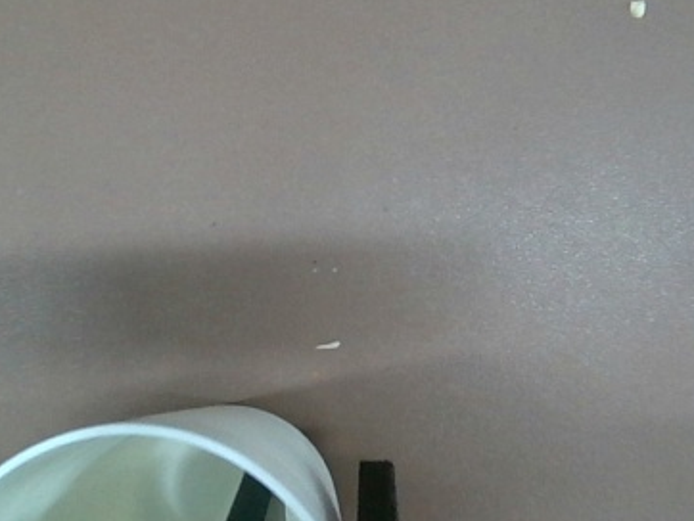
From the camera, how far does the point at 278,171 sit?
20.7 centimetres

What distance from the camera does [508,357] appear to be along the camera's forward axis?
202mm

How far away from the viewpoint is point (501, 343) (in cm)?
20.2

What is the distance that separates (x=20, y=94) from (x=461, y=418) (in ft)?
0.51

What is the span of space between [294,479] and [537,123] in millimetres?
118

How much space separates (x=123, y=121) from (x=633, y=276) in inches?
5.84

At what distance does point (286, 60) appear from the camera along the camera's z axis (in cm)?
20.7

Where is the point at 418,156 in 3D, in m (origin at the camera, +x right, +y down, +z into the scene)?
(0.020, -0.029, 0.205)

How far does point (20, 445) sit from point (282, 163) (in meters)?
0.11

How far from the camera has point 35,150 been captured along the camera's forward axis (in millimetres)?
211

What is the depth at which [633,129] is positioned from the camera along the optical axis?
0.20m

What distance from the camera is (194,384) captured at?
0.680 feet

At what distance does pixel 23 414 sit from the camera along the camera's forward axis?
0.688 ft

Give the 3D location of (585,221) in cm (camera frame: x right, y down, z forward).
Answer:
(6.6, -1.1, 20.2)

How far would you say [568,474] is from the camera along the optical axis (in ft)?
0.66

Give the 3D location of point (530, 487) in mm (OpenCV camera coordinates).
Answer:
(50, 61, 201)

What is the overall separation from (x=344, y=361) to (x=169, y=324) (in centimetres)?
4.9

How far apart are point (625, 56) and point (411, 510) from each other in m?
0.14
